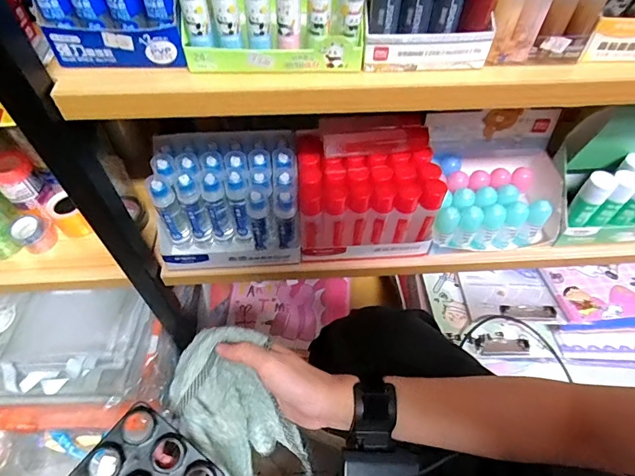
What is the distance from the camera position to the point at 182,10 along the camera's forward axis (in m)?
0.305

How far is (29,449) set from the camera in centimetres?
72.4

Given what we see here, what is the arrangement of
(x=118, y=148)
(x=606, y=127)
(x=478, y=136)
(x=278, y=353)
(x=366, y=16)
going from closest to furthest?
(x=366, y=16) → (x=278, y=353) → (x=606, y=127) → (x=478, y=136) → (x=118, y=148)

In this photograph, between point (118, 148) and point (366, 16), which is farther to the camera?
point (118, 148)

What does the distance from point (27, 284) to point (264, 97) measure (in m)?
0.432

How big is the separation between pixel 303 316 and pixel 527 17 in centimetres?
55.4

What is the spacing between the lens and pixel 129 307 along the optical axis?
2.078 ft

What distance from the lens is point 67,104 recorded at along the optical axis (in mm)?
327

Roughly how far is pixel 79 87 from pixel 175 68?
0.252 feet

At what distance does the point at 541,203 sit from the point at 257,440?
1.457ft

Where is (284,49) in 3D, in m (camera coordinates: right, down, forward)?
(-0.027, -0.151, 0.326)

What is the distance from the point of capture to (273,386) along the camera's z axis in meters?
0.339

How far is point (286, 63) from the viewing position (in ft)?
1.088

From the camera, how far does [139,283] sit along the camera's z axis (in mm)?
524

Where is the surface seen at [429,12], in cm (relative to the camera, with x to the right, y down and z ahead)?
(8.5, -17.0, 30.8)

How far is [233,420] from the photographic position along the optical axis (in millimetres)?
362

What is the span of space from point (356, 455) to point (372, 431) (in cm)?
2.3

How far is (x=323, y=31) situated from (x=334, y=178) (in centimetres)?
18.9

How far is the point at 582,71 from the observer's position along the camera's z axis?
0.363 metres

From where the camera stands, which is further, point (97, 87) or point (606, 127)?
point (606, 127)

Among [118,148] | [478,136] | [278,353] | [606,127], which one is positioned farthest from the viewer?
[118,148]

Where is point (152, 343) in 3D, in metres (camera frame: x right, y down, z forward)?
(-0.261, 0.168, 0.646)

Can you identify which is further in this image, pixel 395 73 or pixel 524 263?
pixel 524 263
